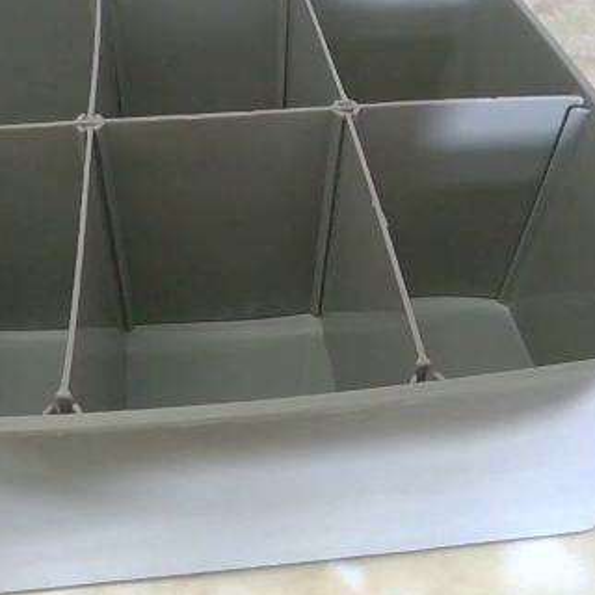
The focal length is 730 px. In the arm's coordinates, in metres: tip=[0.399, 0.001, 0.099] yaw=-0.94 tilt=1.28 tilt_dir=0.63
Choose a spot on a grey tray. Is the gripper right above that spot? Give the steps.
Grey tray: pixel (214, 482)
Where the gripper would land: below the picture
Gap right in the picture ≈ -0.007 m
Gap up in the picture ≈ 0.025 m
Picture right, in the arm's axes = (cos(yaw), sin(yaw)) = (cos(-0.94), sin(-0.94)) = (0.590, -0.808)
Picture up, in the arm's axes = (-sin(yaw), cos(yaw)) = (0.808, 0.590)
Move = gap right * picture right + gap up * picture up = -0.007 * (0.590, -0.808) + 0.025 * (0.808, 0.590) = (0.016, 0.020) m
Goal = tip + move = (0.399, 0.001) + (0.016, 0.020) = (0.415, 0.021) m
Length of the move = sqrt(0.016^2 + 0.020^2) = 0.026 m
Lined up (within 0.02 m)? 0.026 >= 0.02, so no
